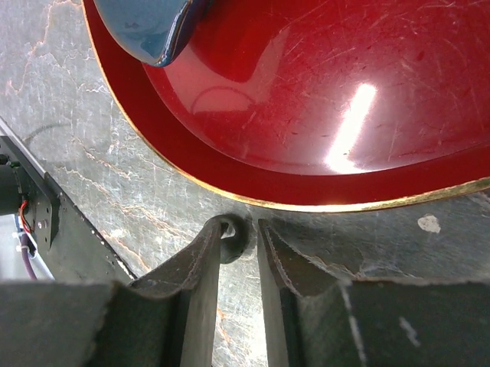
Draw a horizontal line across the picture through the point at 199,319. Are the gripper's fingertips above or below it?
above
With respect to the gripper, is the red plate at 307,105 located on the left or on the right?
right
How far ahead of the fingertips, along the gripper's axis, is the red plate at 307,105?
roughly 26 mm
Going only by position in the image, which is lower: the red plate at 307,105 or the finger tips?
the finger tips
